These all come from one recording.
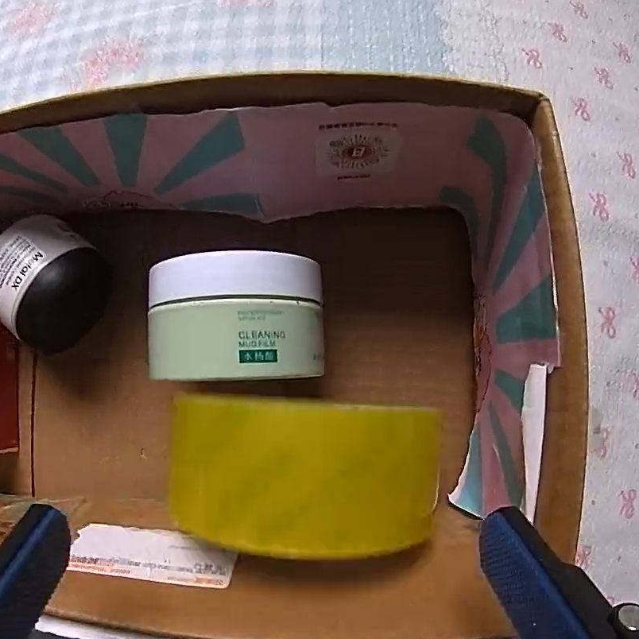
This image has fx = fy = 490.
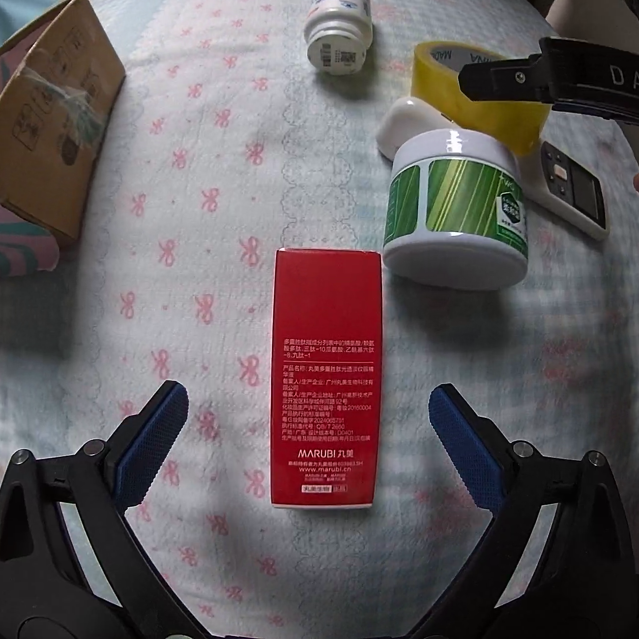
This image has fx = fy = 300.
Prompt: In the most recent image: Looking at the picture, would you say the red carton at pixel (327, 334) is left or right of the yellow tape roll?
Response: left

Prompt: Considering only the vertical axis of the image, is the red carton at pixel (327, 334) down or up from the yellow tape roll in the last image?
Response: down

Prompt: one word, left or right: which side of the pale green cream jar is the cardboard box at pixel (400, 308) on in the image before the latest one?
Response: right

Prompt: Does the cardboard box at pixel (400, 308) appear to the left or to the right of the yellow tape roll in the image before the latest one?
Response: right

